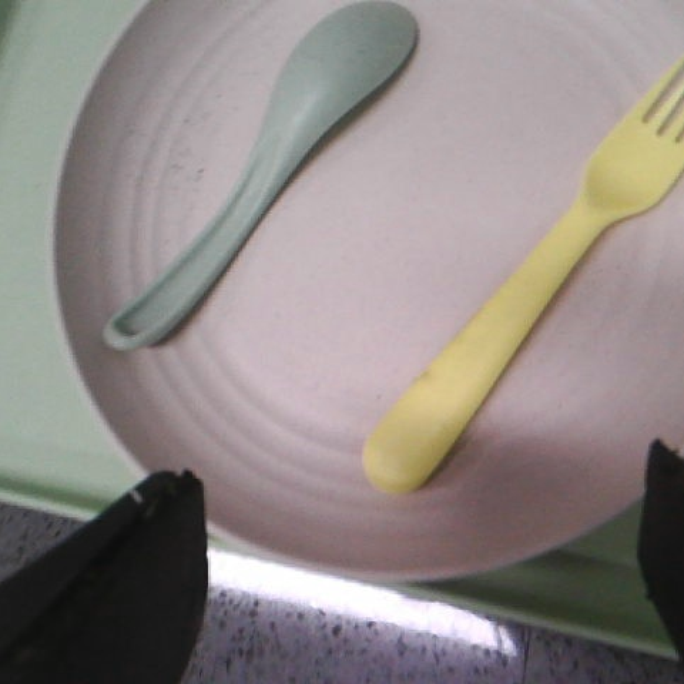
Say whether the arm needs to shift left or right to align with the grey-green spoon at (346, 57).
My answer: left.
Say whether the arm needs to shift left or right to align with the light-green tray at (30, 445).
My answer: left.
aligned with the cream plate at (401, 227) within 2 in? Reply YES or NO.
YES
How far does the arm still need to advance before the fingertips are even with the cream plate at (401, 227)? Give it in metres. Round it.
It's 0.13 m.
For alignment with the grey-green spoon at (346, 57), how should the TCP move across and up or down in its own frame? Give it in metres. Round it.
Go 0.02 m left and 0.07 m up.
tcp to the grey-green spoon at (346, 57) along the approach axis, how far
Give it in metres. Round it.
0.15 m ahead.
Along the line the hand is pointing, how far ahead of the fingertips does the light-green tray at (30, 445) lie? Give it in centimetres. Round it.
Around 12 cm forward.
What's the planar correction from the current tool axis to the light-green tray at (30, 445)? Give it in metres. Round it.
It's 0.13 m left and 0.05 m down.
